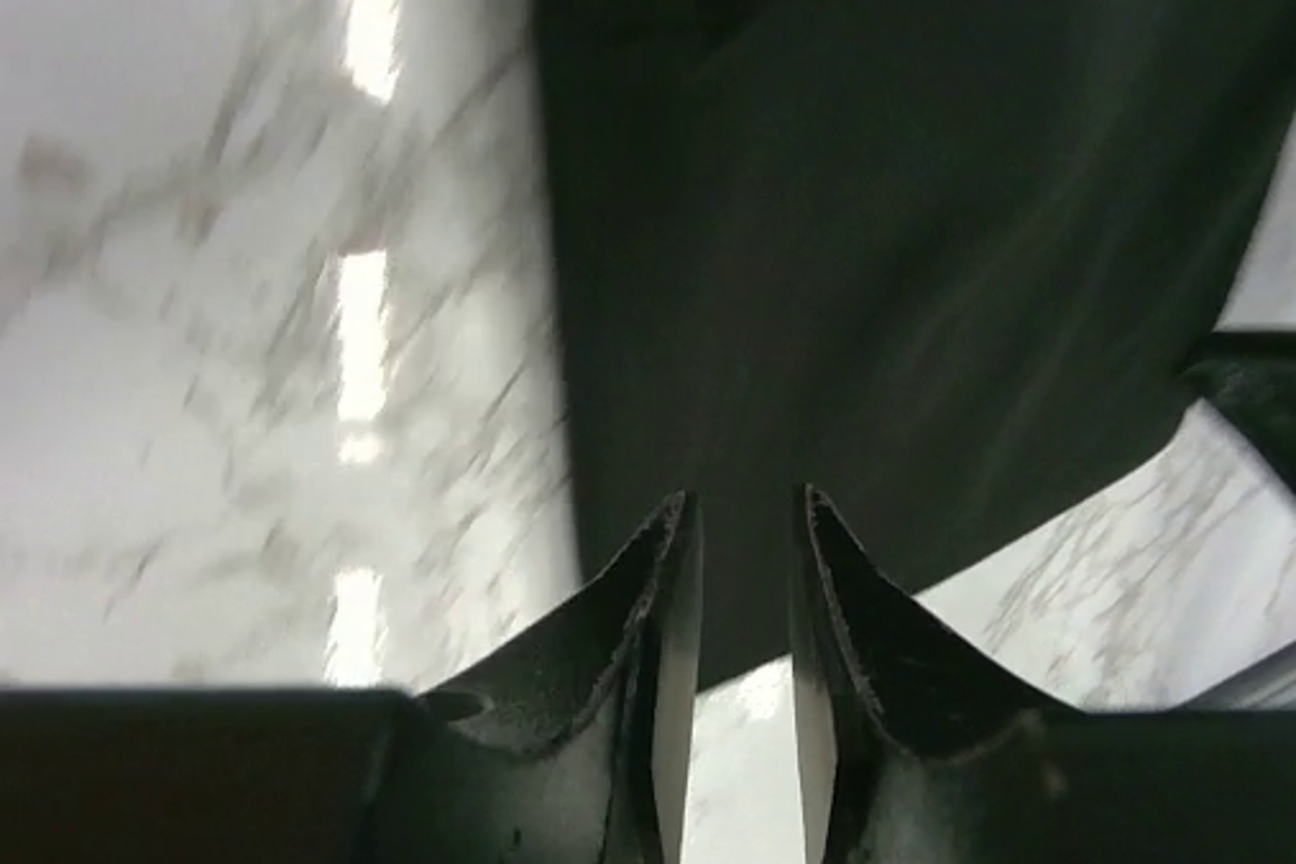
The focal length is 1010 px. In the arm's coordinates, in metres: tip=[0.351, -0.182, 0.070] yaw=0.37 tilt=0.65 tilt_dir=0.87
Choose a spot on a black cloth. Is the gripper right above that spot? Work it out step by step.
Black cloth: pixel (926, 60)
Where the gripper would land: (554, 327)
Gap right in the picture ≈ 0.087 m
Gap up in the picture ≈ 0.038 m
Picture right, in the arm's axes = (cos(yaw), sin(yaw)) = (cos(0.37), sin(0.37)) = (0.932, 0.362)
Picture up, in the arm's axes = (-sin(yaw), cos(yaw)) = (-0.362, 0.932)
Move = gap right * picture right + gap up * picture up = 0.087 * (0.932, 0.362) + 0.038 * (-0.362, 0.932) = (0.067, 0.067) m
New position = tip + move = (0.351, -0.182) + (0.067, 0.067) = (0.418, -0.115) m
Length of the move = sqrt(0.067^2 + 0.067^2) = 0.095 m
Lined up (within 0.02 m)? 0.095 >= 0.02, so no
